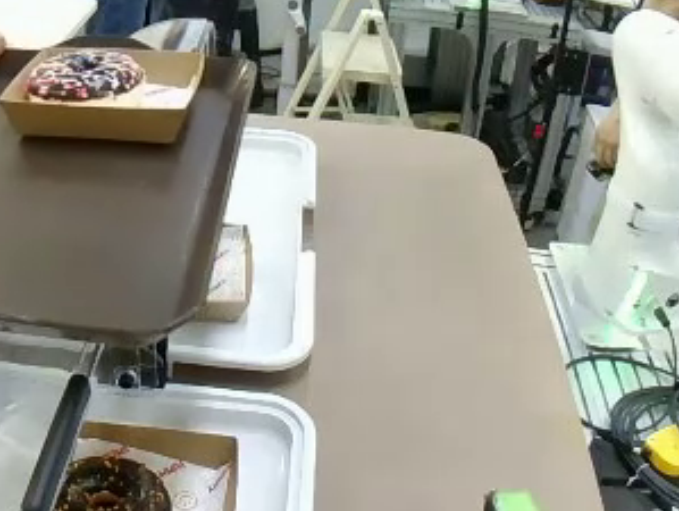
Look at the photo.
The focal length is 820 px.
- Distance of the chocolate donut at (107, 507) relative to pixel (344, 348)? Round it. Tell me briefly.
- The segment joining pixel (344, 348) and the chocolate donut at (107, 507) has a length of 29 cm.
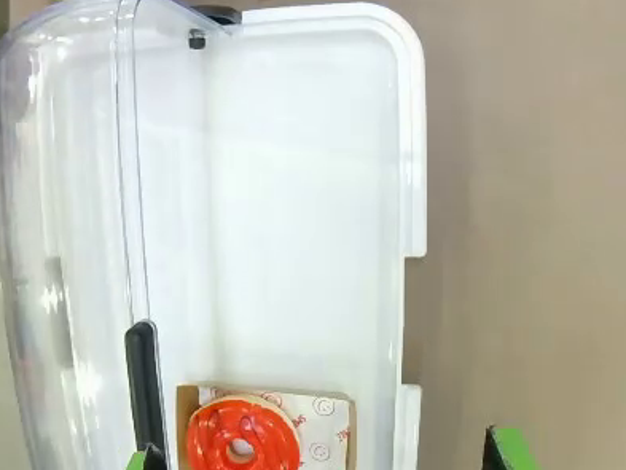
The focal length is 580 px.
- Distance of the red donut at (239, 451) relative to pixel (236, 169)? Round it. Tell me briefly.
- The segment joining pixel (236, 169) and the red donut at (239, 451) has a length of 22 cm.
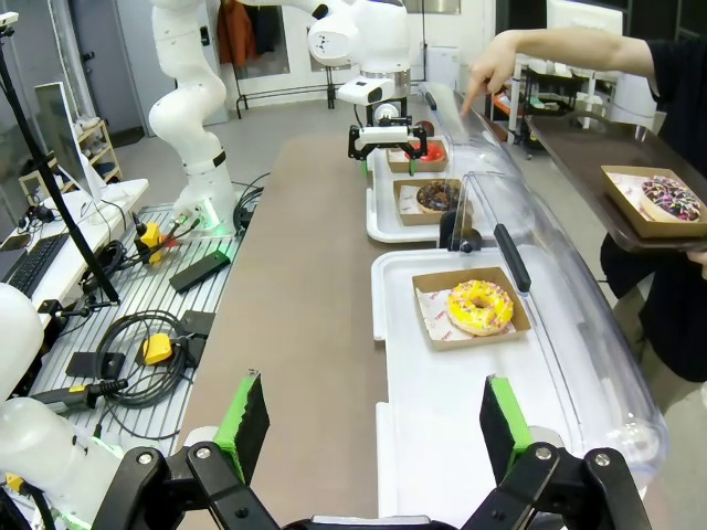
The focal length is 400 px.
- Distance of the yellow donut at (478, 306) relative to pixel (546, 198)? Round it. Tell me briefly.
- The segment joining pixel (546, 198) and the yellow donut at (478, 306) has a length of 221 cm.
